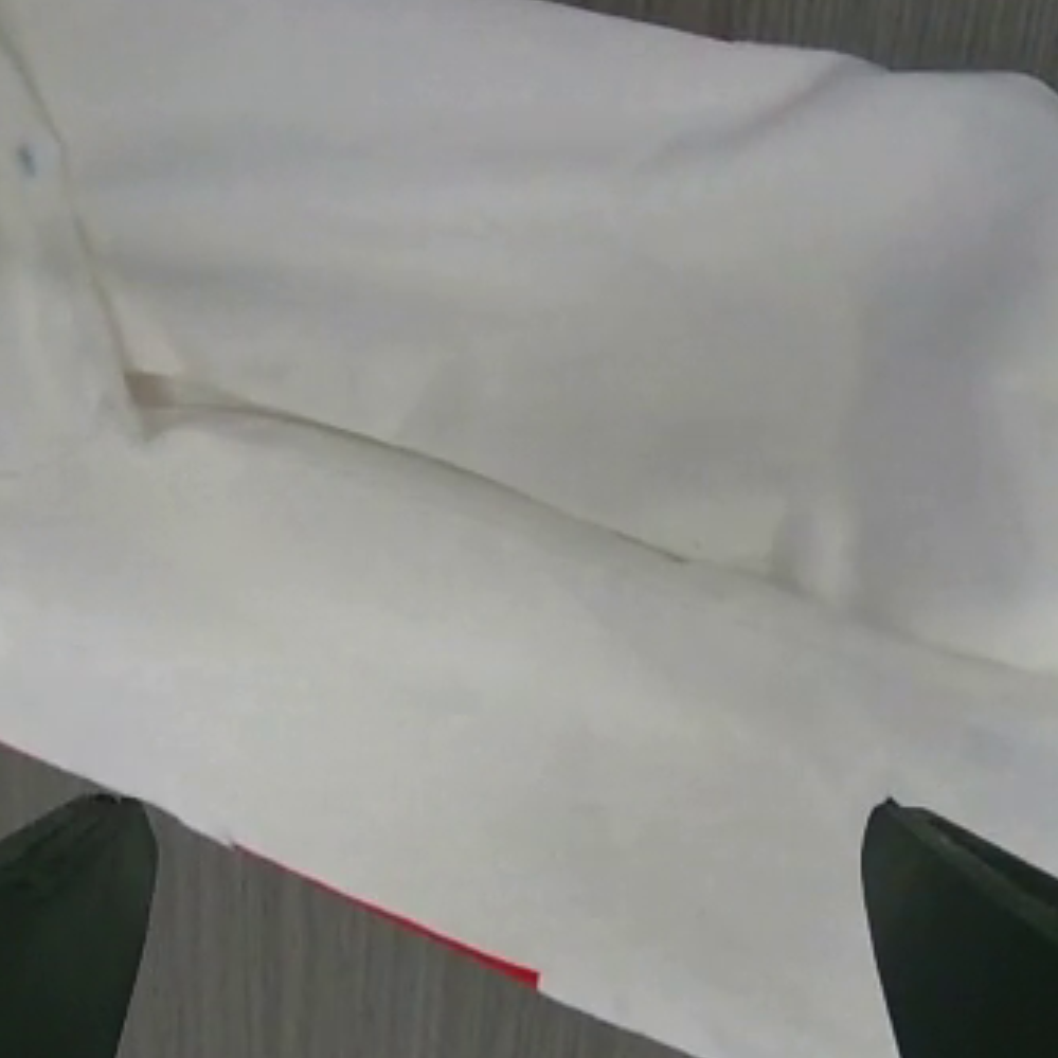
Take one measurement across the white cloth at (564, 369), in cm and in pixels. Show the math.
True size: about 23.3 cm
Edges: (461, 938), (627, 22)
Size in the image = sqrt((627 - 461)^2 + (938 - 22)^2) = 931 px
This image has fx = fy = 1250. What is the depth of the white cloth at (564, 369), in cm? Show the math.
Depth = focal length * true size / size in the image = 1250 * 23.3 / 931 = 31.3 cm
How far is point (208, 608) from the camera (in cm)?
36.3
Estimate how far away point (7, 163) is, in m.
0.35
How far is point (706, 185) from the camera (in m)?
0.26
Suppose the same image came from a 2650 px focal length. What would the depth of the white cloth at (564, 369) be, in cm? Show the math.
Depth = focal length * true size / size in the image = 2650 * 23.3 / 931 = 66.3 cm
